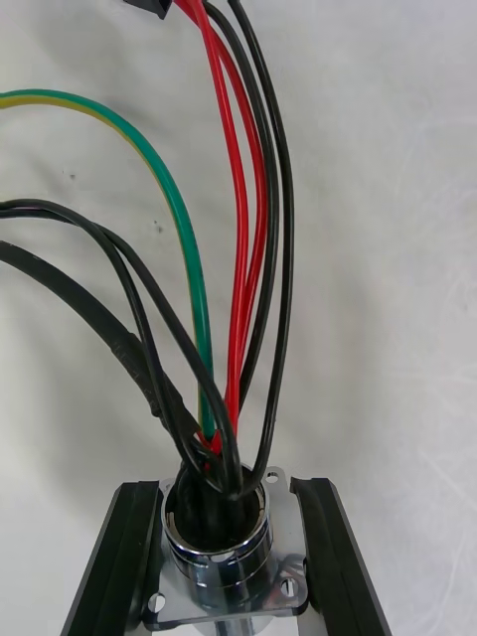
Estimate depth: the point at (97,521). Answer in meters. 0.118
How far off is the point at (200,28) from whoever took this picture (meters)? 0.106
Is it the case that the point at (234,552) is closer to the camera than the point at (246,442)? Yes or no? yes
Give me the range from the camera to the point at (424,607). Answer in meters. 0.115
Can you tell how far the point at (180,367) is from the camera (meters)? 0.118
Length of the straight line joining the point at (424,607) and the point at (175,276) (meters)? 0.124
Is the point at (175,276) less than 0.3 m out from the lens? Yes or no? yes
